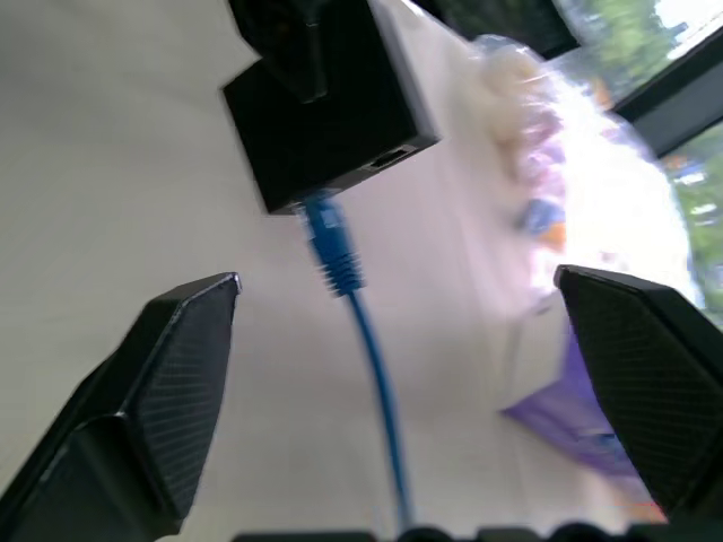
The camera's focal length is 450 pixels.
The extra depth of pixel (454, 93) over pixel (484, 265) is 5in.
From the camera's viewpoint, the farther of pixel (464, 206) and pixel (699, 507) is pixel (464, 206).
The depth of pixel (506, 82) is 18in.
The image puts pixel (182, 480) at a depth of 3in.
The depth of pixel (170, 357) is 3in.
The Euclidean distance from pixel (454, 93) to pixel (170, 357) measures 19in.
Measured in 3D, the distance from pixel (506, 82) to pixel (464, 206) is 7in.
